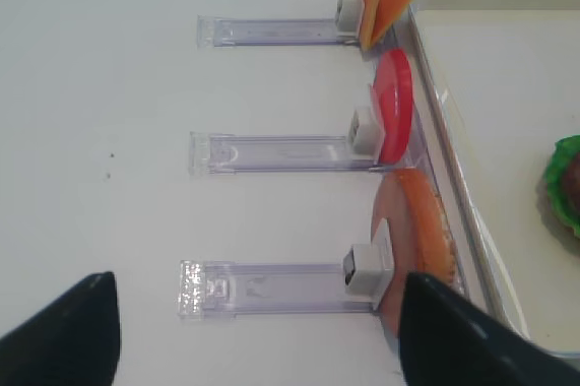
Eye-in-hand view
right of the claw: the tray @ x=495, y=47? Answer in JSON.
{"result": true}

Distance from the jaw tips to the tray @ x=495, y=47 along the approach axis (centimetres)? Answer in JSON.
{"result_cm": 38.0}

